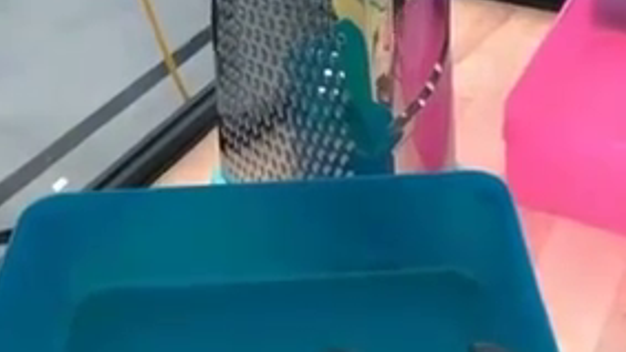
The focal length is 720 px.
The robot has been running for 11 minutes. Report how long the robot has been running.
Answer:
11 minutes
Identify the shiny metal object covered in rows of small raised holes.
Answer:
It is a metal grater.
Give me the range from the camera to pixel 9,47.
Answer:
Depth: 99.0 in.
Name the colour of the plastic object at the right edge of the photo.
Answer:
The plastic object at the right edge is bright pink.
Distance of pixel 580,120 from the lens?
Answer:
20.2 in.
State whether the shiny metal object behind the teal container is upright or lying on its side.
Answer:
Standing upright
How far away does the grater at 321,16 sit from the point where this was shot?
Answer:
Close to 14.1 in.
